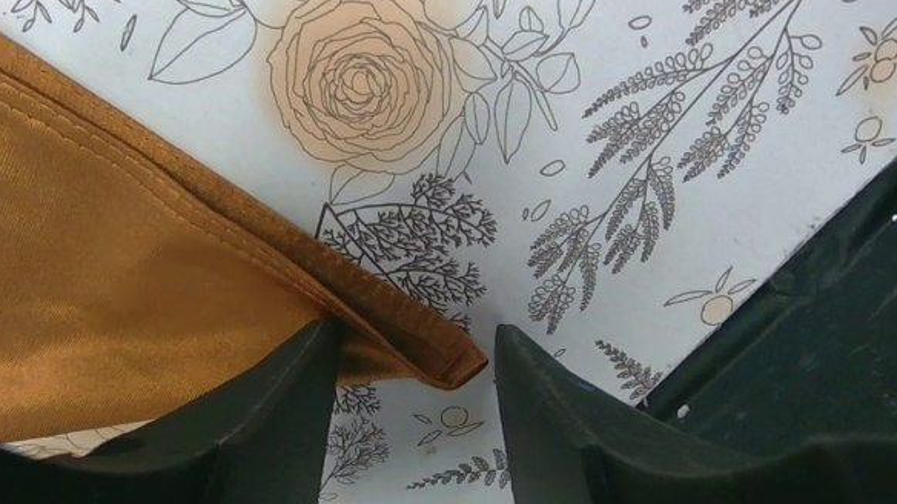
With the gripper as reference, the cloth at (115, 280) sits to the left.
